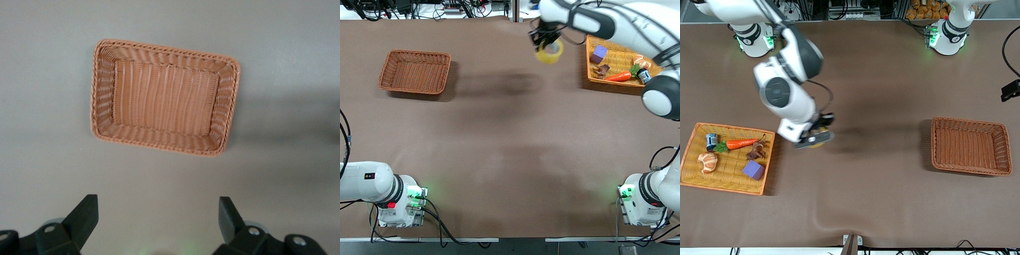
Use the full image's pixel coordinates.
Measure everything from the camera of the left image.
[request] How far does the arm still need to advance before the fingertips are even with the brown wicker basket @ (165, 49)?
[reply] About 0.322 m along the axis.
